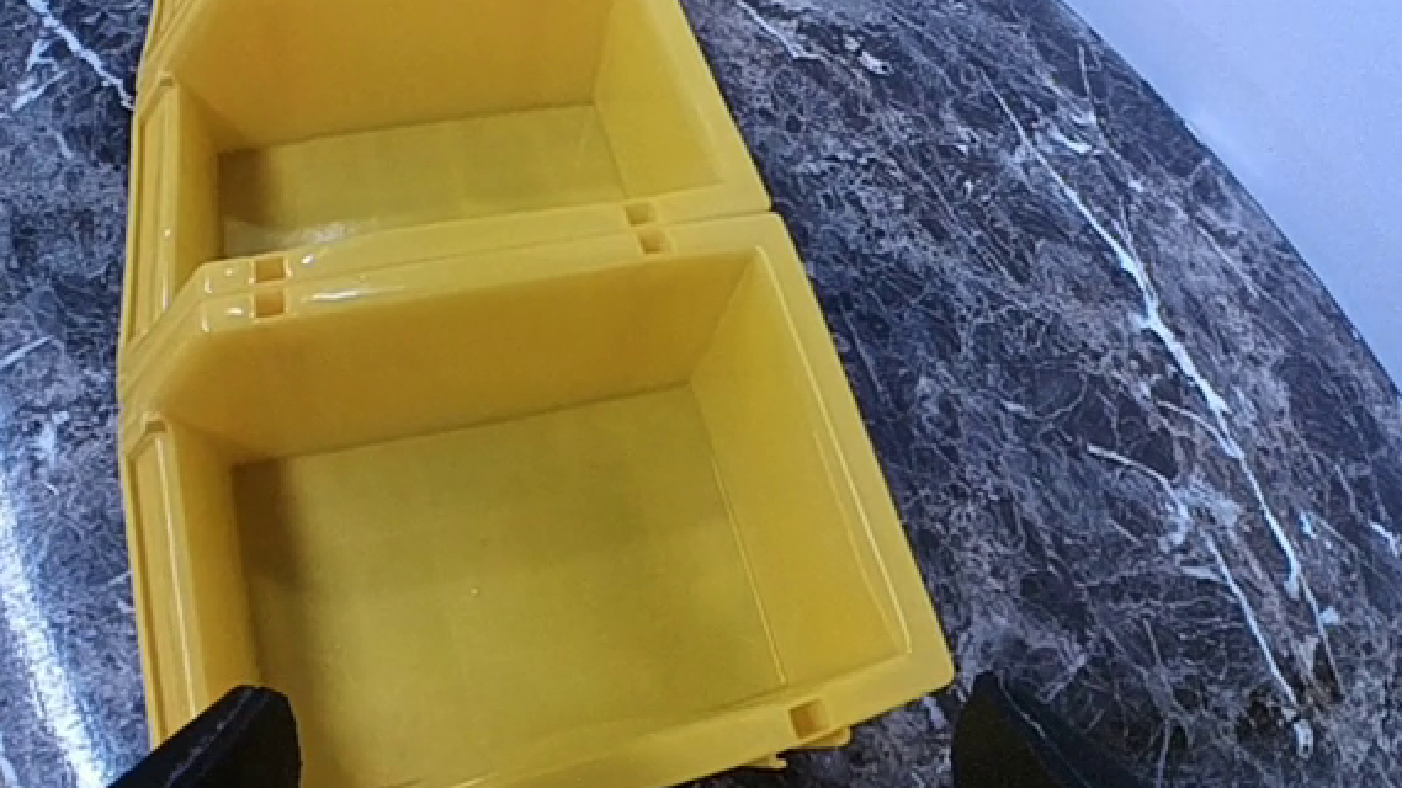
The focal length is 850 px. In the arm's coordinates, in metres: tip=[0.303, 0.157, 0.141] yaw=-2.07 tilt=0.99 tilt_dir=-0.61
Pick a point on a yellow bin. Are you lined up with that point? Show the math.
Yellow bin: pixel (538, 515)
Where the gripper would land if lowered straight down: (575, 752)
Offset right in the picture ≈ -0.003 m
Offset up in the picture ≈ 0.069 m
Picture right, in the arm's axes = (cos(yaw), sin(yaw)) = (cos(-2.07), sin(-2.07)) = (-0.479, -0.878)
Picture up, in the arm's axes = (-sin(yaw), cos(yaw)) = (0.878, -0.479)
Move = offset right × picture right + offset up × picture up = -0.003 × (-0.479, -0.878) + 0.069 × (0.878, -0.479) = (0.062, -0.030) m
New position = tip + move = (0.303, 0.157) + (0.062, -0.030) = (0.365, 0.127) m
Length of the move = √(0.062² + (-0.030)²) = 0.069 m
Lined up (within 0.02 m)? 0.069 ≥ 0.02, so no
